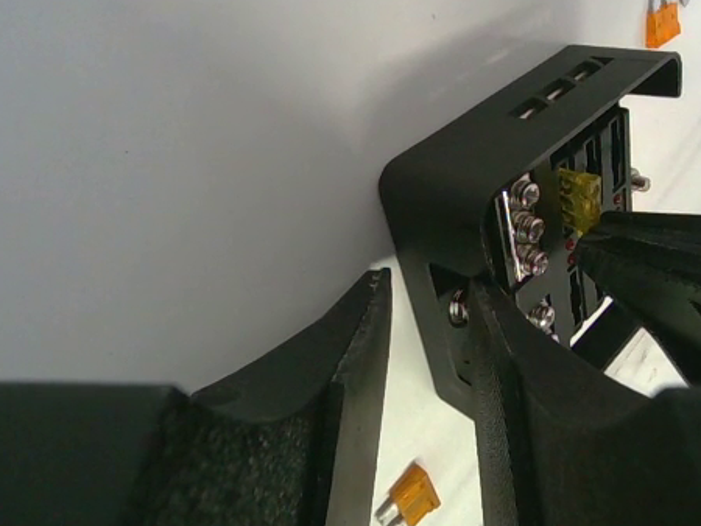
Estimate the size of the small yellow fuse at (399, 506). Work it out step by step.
True size ~ 1.9 cm
Edges: (380, 523), (430, 481)
Size in the image = sqrt((430 - 380)**2 + (523 - 481)**2) = 65 px
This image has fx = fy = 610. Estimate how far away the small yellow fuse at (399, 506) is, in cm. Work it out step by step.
Depth = focal length * true size / size in the image = 610 * 1.9 / 65 = 17.8 cm
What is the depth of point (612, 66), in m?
0.16
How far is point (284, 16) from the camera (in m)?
0.12
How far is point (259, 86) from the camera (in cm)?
11.7
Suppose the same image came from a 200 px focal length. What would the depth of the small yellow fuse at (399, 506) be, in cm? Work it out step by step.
Depth = focal length * true size / size in the image = 200 * 1.9 / 65 = 5.8 cm
